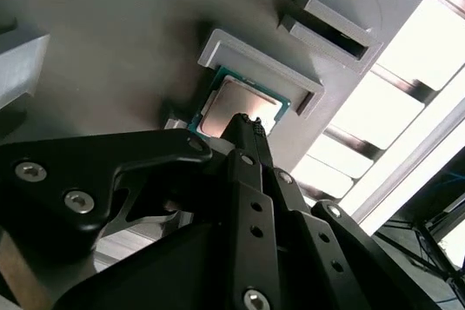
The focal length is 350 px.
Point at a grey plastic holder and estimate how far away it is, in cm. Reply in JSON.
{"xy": [224, 49], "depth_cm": 15.0}
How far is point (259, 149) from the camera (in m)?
0.140
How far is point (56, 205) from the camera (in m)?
0.069
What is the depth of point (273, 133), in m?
0.180
